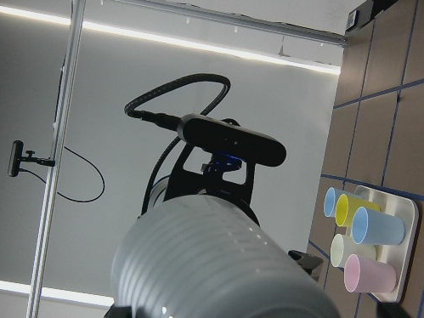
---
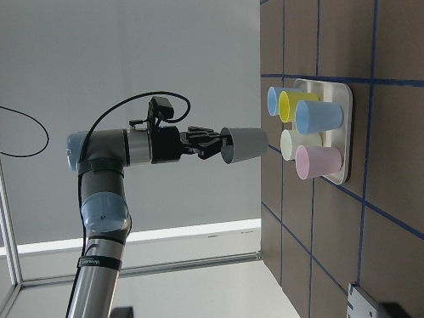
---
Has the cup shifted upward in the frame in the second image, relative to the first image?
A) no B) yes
B
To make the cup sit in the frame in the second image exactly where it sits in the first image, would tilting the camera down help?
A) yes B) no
B
